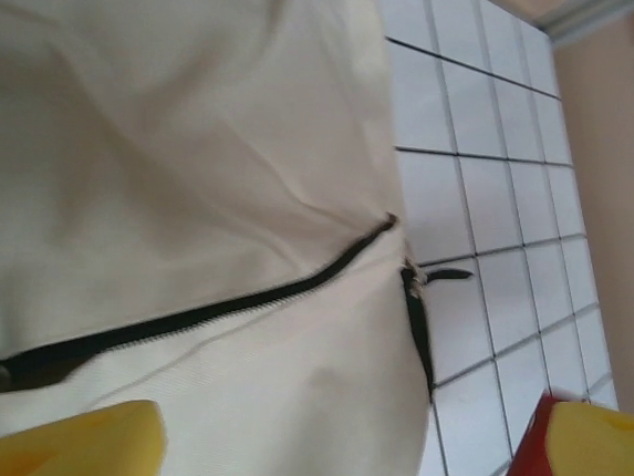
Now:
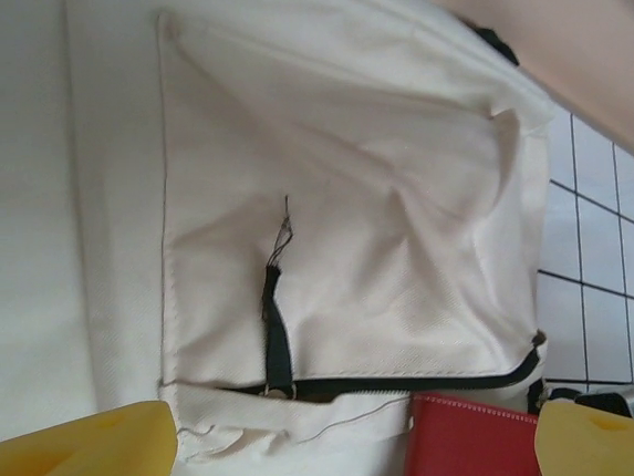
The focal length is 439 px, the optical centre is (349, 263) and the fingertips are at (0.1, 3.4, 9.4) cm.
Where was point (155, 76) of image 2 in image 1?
out of view
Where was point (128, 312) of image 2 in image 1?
out of view
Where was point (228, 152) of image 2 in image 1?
out of view
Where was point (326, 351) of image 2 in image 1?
[47, 308]
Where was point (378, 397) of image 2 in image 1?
[172, 341]
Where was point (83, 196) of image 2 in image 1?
out of view
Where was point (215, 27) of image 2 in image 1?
out of view
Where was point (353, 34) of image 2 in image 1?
out of view
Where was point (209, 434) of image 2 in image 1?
out of view
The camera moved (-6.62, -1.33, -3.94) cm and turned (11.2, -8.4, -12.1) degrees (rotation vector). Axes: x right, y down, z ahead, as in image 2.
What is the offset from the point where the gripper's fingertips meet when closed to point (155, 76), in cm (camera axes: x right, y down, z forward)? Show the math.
Same point in image 1: out of view, so can't triangulate
Depth by eye ≈ 17.5 cm
Right of the camera = (x − centre x) × depth / focal length = (155 − 349) × 17.5 / 439 = -7.7 cm
Down from the camera = (y − centre y) × depth / focal length = (76 − 263) × 17.5 / 439 = -7.5 cm
From the fingertips = (right, down, depth) − fingertips = (-7.7, -7.5, 17.5) − (0.1, 3.4, 9.4) = (-7.8, -10.9, 8.1) cm
Between the fingers? no
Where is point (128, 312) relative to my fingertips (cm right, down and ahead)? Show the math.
Same point in image 1: out of view, so can't triangulate
Depth by eye ≈ 16.7 cm
Right of the camera = (x − centre x) × depth / focal length = (128 − 349) × 16.7 / 439 = -8.4 cm
Down from the camera = (y − centre y) × depth / focal length = (312 − 263) × 16.7 / 439 = 1.9 cm
From the fingertips = (right, down, depth) − fingertips = (-8.4, 1.9, 16.7) − (0.1, 3.4, 9.4) = (-8.5, -1.5, 7.3) cm
Between the fingers? no
